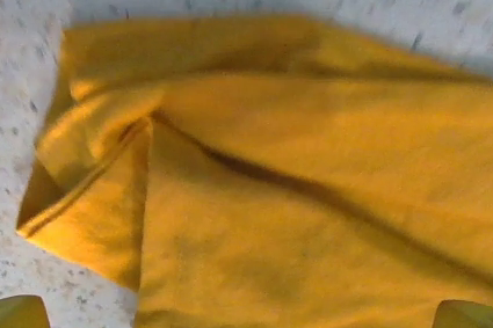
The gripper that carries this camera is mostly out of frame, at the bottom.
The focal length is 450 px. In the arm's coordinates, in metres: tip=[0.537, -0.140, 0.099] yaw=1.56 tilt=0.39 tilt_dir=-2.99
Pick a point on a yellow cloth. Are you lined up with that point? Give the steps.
Yellow cloth: at (295, 181)
Where the gripper would land: (251, 237)
Gap right in the image ~ 0.016 m
Gap up in the image ~ 0.020 m
Image right, in the arm's axes = (cos(yaw), sin(yaw)) = (cos(1.56), sin(1.56)) = (0.011, 1.000)
Image up, in the arm's axes = (-sin(yaw), cos(yaw)) = (-1.000, 0.011)
Move = gap right * image right + gap up * image up = 0.016 * (0.011, 1.000) + 0.020 * (-1.000, 0.011) = (-0.020, 0.016) m
New position = tip + move = (0.537, -0.140) + (-0.020, 0.016) = (0.517, -0.124) m
Distance to move = sqrt((-0.020)**2 + 0.016**2) = 0.026 m
Lined up (within 0.02 m)? 0.026 >= 0.02, so no
